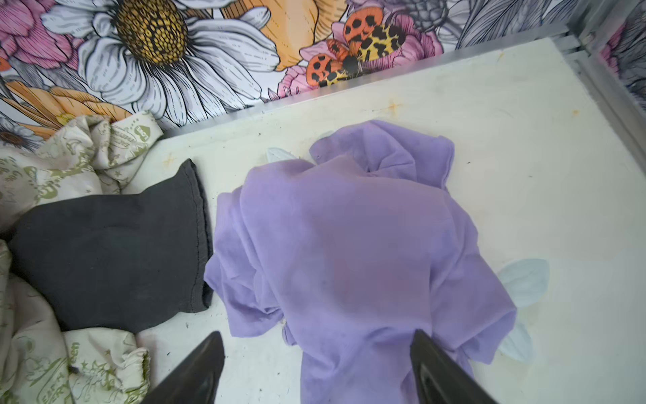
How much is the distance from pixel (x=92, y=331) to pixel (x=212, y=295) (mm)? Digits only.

153

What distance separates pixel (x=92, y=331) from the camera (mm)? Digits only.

276

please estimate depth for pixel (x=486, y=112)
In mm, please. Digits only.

273

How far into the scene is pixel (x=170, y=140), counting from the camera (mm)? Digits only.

413

